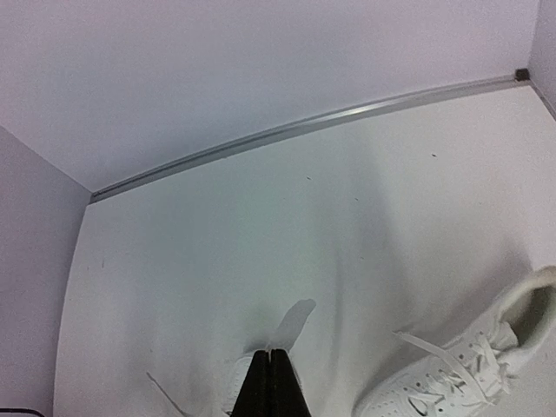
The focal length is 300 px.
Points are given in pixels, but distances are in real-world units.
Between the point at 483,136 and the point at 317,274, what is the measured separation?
1.138 feet

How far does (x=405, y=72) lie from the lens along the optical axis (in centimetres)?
47.0

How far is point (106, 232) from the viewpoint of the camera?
2.118ft

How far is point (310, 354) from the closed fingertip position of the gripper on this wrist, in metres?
0.301

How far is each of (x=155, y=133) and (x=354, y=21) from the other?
18.41 inches

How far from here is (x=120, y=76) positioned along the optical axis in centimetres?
48.2

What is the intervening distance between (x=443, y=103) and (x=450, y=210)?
0.695 ft

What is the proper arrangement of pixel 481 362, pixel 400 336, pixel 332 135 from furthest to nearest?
pixel 332 135 > pixel 400 336 > pixel 481 362

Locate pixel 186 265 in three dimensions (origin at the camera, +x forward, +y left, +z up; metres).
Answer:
(0.504, 0.149, -0.098)

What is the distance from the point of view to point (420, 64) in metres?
0.451

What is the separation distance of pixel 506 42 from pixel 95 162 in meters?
0.978

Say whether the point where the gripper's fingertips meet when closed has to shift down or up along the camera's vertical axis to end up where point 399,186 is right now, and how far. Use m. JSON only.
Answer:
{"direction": "up", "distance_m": 0.085}

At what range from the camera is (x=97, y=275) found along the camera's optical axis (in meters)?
0.591

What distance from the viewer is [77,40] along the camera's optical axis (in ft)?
1.317

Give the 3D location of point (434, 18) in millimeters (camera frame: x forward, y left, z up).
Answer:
(370, -266, 310)

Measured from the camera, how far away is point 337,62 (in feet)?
1.531

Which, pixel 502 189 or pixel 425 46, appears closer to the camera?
pixel 502 189

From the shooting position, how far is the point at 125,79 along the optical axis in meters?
0.491

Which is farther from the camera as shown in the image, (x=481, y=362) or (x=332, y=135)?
(x=332, y=135)

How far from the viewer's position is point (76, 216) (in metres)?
0.754

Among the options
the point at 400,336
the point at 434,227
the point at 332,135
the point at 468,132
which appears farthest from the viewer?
the point at 332,135

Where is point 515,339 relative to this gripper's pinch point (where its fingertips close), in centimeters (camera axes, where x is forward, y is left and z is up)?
(9.6, -21.7, -6.6)

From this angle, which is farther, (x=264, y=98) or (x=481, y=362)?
(x=264, y=98)

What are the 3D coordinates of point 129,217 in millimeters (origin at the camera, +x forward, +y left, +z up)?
(633, 326, -19)

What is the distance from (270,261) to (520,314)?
0.340 m

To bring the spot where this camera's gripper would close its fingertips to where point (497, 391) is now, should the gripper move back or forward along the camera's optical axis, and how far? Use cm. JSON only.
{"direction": "forward", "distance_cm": 10.2}

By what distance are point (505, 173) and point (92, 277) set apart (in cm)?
82.9
